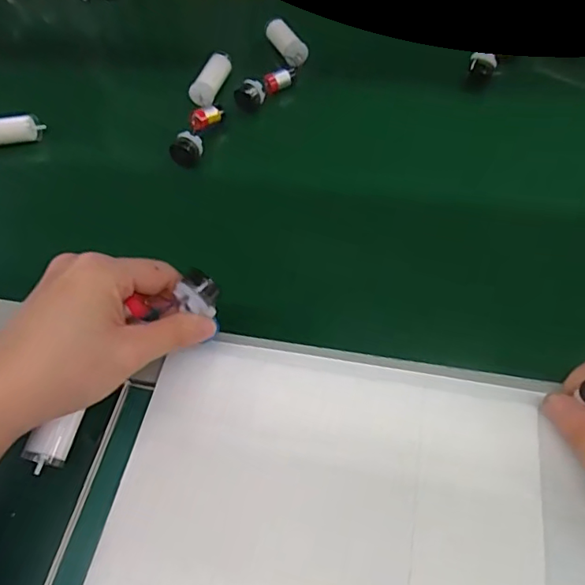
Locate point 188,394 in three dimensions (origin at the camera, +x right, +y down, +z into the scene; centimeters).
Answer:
(-5.8, 5.7, 30.5)

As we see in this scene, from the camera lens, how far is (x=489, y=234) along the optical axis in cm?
55.6

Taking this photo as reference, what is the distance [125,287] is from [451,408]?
182 mm

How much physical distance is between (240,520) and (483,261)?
1.276 feet

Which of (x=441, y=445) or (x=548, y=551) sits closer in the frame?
(x=548, y=551)

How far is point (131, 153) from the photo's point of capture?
0.870 meters

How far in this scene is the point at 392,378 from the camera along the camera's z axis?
12.01 inches

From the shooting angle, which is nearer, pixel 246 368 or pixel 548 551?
pixel 548 551

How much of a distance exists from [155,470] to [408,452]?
0.133 meters

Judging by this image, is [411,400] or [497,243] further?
[497,243]

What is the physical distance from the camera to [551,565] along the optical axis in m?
0.249

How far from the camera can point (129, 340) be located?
0.267m

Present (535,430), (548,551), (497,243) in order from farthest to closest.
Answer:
1. (497,243)
2. (535,430)
3. (548,551)

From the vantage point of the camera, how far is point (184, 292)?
28.6cm

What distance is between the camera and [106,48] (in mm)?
740

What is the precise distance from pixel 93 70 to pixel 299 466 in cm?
68.8

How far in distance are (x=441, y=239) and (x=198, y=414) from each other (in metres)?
0.363

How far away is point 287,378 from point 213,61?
30.2 cm

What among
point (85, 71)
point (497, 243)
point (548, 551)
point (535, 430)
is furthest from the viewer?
point (85, 71)

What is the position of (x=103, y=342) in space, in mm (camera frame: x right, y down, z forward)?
(-90, 24, 258)

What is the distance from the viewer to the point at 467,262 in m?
0.566

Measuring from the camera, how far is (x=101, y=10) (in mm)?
698

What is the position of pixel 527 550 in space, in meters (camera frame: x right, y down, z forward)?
(0.109, 0.120, 0.253)
